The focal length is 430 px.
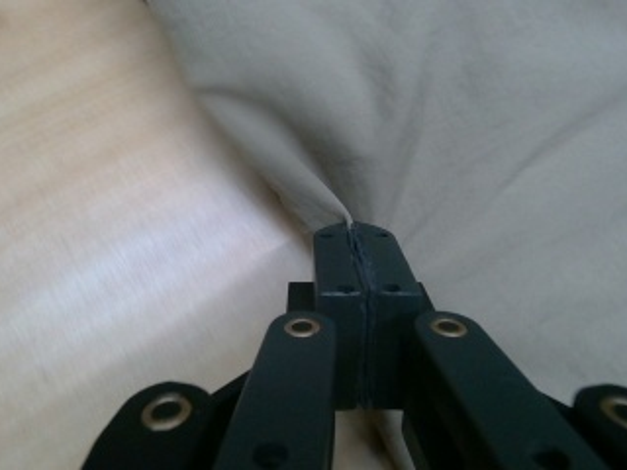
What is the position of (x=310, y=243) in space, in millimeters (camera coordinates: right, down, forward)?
(-1, 2, 102)

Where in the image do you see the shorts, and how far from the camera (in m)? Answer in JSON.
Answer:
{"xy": [481, 147], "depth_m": 0.112}

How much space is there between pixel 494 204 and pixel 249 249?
0.064m

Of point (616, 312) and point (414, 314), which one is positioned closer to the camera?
point (414, 314)

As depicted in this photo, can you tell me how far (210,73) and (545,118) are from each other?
9.1 cm

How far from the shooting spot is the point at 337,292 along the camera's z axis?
7.7 centimetres

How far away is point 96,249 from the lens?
0.113 meters

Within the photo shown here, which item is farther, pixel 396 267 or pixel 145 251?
pixel 145 251

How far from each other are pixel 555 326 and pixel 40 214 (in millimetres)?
134

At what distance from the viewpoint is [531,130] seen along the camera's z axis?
11.6 cm

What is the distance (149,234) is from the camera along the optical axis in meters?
0.116

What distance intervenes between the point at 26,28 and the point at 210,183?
0.084 metres

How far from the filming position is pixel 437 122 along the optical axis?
11.3 cm

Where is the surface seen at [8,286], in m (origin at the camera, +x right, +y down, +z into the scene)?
(-0.079, 0.013, 0.108)

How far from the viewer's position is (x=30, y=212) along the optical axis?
0.379ft

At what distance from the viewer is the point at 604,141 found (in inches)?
4.64

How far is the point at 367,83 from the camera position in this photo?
0.108m
